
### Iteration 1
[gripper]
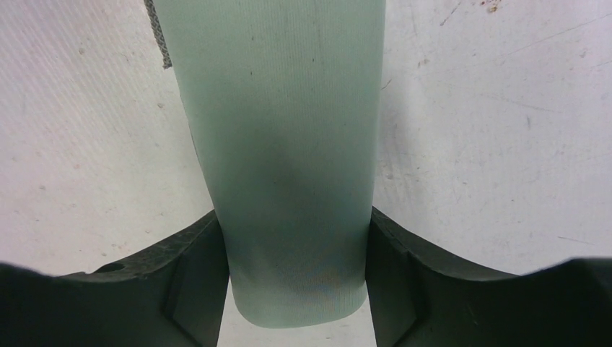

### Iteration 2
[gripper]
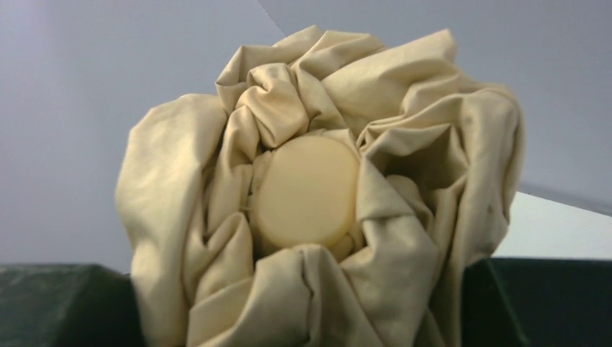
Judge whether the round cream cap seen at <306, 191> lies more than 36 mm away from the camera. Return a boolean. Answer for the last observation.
true
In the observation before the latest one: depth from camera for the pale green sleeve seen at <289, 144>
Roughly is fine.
94 mm
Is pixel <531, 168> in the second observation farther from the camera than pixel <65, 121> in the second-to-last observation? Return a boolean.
true
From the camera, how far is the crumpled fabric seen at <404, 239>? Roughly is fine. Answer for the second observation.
66 mm
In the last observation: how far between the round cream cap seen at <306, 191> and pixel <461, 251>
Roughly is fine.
38 mm
